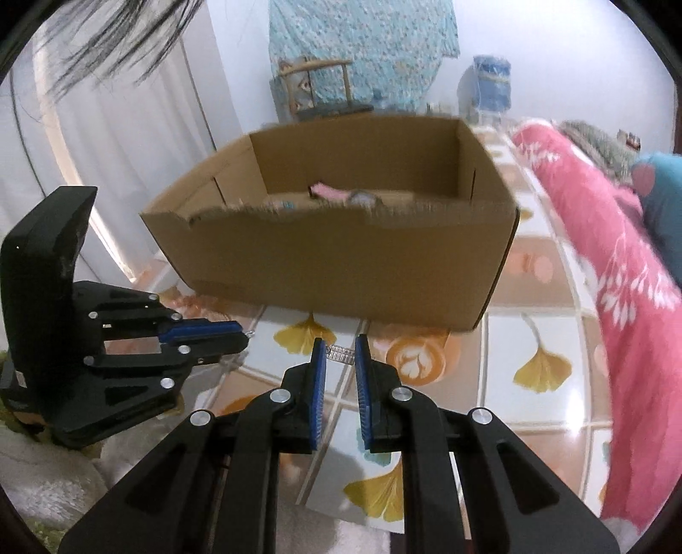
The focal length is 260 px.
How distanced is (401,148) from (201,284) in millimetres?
286

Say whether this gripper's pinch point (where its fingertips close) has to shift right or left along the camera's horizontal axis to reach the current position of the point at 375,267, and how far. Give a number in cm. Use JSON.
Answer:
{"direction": "right", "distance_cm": 2.3}

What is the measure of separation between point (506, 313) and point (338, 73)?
6.344 ft

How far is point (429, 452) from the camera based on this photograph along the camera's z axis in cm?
5.3

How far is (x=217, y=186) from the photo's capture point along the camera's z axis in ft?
0.952

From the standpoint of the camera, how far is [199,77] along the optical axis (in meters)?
1.095

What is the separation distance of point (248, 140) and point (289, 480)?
0.403 metres

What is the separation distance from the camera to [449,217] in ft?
0.399

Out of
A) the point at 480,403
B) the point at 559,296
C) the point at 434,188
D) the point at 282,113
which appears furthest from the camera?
the point at 282,113

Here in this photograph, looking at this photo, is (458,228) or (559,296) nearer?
(458,228)

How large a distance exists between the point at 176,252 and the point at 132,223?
124.6 cm

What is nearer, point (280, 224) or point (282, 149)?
point (280, 224)

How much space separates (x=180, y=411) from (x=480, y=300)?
0.249 metres

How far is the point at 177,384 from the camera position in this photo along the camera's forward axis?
0.368 ft

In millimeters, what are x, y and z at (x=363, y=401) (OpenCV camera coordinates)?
(9, 39, 79)

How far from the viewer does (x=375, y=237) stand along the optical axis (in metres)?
0.145

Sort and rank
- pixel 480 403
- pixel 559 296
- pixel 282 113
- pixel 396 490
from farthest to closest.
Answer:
pixel 282 113 → pixel 559 296 → pixel 480 403 → pixel 396 490

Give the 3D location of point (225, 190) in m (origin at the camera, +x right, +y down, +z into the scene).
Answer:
(-0.146, -0.119, 0.305)

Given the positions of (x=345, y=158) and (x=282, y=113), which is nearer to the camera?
(x=345, y=158)

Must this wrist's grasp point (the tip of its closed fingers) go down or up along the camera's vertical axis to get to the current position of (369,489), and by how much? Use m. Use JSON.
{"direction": "down", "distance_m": 0.091}

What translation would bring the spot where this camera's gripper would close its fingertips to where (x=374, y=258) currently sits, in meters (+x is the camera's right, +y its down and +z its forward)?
(0.021, -0.051, 0.028)

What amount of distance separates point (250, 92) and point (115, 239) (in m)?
1.243

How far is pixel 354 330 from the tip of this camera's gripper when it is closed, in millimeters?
81

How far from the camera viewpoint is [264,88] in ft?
4.782

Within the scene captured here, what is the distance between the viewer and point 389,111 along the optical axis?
5.026 feet

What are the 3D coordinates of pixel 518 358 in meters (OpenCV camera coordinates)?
(0.137, 0.058, 0.158)

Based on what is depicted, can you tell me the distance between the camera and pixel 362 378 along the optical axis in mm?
88
